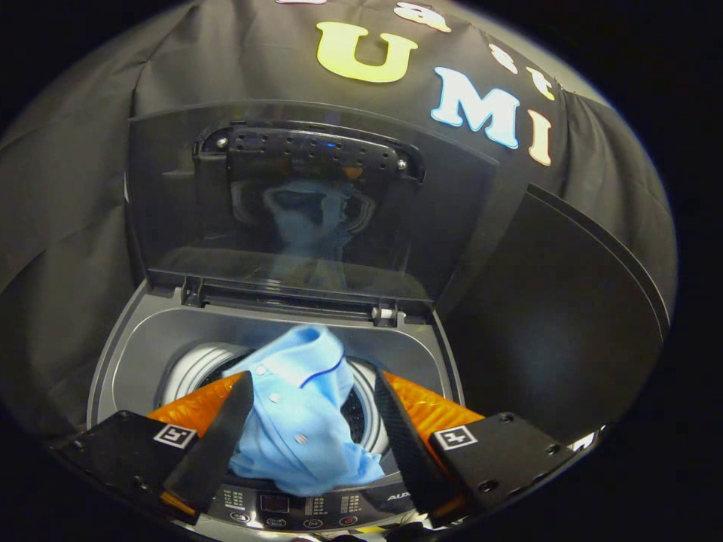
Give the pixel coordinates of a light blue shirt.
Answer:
[300,421]

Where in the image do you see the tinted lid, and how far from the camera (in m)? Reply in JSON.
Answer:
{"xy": [172, 196], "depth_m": 0.168}

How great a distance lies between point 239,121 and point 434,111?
0.70m

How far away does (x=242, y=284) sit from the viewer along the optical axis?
0.814 feet

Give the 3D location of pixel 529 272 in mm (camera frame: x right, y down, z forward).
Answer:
(194, -1, 232)

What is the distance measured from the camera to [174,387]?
0.19 metres

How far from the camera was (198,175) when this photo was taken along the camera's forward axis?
0.17 m

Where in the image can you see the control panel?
[292, 504]

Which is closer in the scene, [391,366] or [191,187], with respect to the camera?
[191,187]

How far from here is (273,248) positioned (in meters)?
0.23

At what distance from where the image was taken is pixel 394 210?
22.4 centimetres

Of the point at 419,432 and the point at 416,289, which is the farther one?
the point at 416,289

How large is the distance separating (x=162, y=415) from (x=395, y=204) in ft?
0.79

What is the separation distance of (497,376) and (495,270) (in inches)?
6.05

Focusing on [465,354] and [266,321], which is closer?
[266,321]

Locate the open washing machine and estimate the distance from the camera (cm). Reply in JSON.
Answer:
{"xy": [154, 342], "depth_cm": 18.3}

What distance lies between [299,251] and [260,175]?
0.303 ft

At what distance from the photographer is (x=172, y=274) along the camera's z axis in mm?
215

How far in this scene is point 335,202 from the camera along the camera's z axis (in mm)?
209

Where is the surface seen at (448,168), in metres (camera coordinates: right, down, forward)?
(0.085, -0.109, 0.201)

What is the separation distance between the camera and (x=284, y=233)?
0.22 metres
